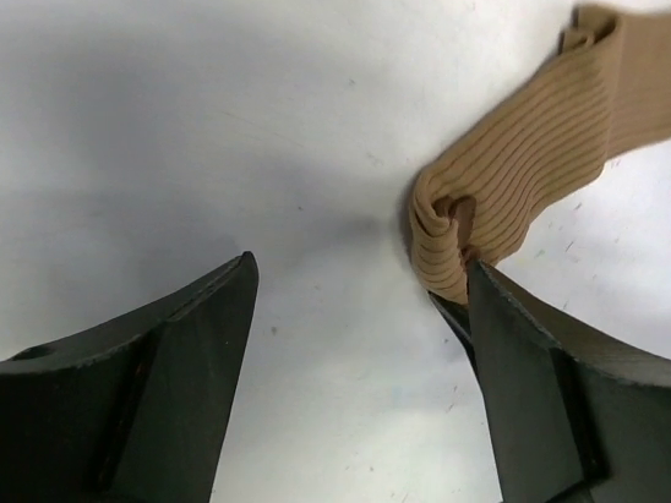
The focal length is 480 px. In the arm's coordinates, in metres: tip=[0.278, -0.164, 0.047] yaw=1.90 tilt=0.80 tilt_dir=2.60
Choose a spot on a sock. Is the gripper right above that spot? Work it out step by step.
Sock: at (633, 80)
Spot straight below the gripper: (299, 226)
Error right in the picture ≈ 0.194 m
Error up in the picture ≈ 0.041 m
Picture right, in the arm's axes = (cos(yaw), sin(yaw)) = (cos(1.90), sin(1.90)) = (-0.323, 0.946)
Picture up, in the arm's axes = (-sin(yaw), cos(yaw)) = (-0.946, -0.323)
Move = error right × picture right + error up × picture up = 0.194 × (-0.323, 0.946) + 0.041 × (-0.946, -0.323) = (-0.101, 0.170) m
Goal = tip + move = (0.278, -0.164) + (-0.101, 0.170) = (0.177, 0.006) m
Distance to move = √((-0.101)² + 0.170²) = 0.198 m
Lined up (within 0.02 m)? 0.198 ≥ 0.02, so no
